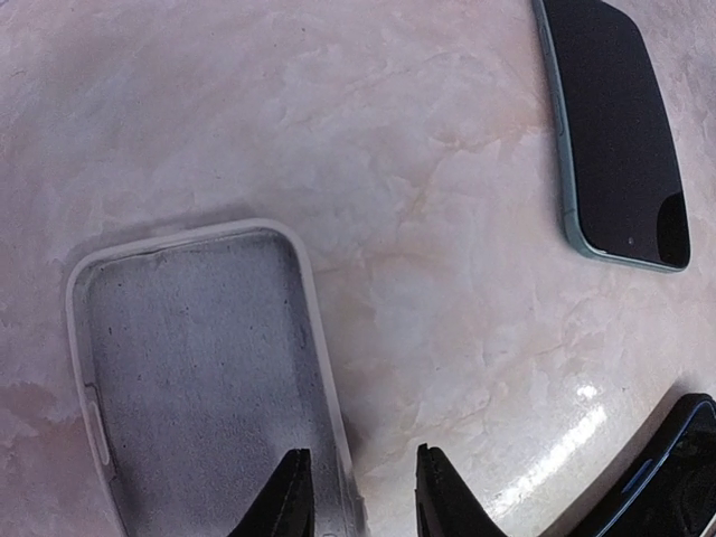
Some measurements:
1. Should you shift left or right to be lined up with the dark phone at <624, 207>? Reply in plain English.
right
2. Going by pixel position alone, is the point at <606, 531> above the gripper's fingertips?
No.
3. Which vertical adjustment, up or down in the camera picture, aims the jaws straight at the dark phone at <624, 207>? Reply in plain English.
Looks like up.
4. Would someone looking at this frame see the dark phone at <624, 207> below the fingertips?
No.
